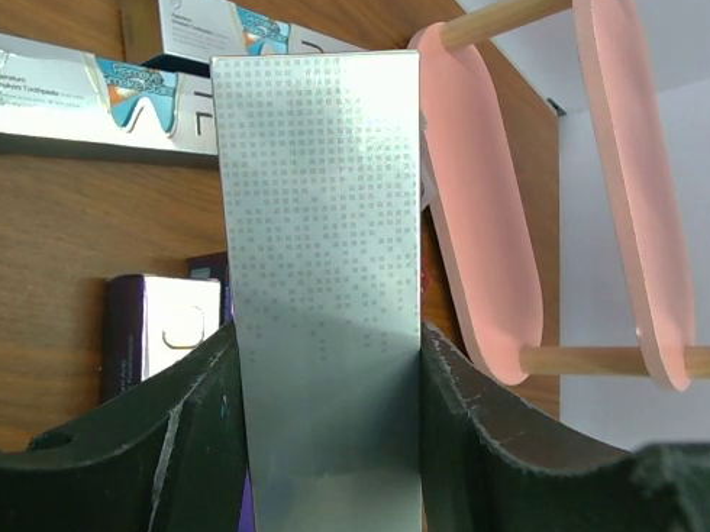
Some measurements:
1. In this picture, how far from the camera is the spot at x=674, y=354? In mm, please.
496 millimetres
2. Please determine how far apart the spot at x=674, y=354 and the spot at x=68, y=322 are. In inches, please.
18.9 inches
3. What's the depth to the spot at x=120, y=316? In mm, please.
301 millimetres
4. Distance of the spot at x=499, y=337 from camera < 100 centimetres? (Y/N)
Y
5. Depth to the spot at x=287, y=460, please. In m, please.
0.129 metres
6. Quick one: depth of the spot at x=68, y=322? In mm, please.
298 millimetres
